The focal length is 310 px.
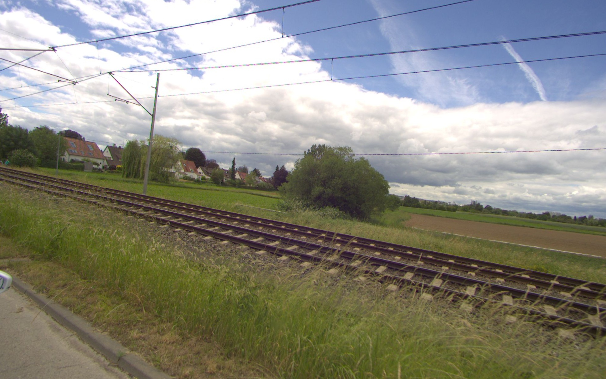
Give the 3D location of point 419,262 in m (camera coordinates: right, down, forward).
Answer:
(3.27, 1.78, 8.87)

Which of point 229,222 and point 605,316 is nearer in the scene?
point 605,316

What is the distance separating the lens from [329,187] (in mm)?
35784

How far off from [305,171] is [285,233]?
25072 mm

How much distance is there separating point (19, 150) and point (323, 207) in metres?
56.1

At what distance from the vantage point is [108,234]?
5.85 metres

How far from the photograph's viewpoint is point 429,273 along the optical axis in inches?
289

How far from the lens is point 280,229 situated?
1173 cm

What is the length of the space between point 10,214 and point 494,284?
9825mm

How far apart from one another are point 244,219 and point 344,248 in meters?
6.39

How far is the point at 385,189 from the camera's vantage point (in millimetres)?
36526

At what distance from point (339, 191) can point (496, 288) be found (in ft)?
89.8

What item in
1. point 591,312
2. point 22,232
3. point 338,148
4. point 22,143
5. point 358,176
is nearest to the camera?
point 22,232

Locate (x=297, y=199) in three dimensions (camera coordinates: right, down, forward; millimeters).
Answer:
(-783, 142, 35288)

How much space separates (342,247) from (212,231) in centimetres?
398

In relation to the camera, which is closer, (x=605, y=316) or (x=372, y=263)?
(x=605, y=316)

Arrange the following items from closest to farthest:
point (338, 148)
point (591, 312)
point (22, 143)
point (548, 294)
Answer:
point (591, 312), point (548, 294), point (338, 148), point (22, 143)

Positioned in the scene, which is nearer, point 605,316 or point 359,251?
point 605,316

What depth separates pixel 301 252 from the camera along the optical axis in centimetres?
859

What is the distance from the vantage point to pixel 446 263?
344 inches

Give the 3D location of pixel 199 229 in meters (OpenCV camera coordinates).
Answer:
(-3.11, 0.90, 9.27)

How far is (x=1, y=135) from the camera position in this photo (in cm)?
5475

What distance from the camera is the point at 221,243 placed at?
8.24 m
